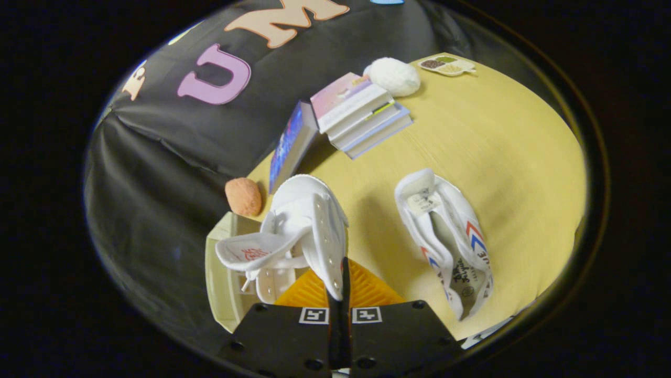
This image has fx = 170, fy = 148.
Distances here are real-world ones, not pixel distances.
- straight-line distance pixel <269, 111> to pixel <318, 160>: 38.4 cm
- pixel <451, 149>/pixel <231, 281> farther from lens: pixel <451, 149>
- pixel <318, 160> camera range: 44.0 cm
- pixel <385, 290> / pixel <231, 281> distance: 20.4 cm
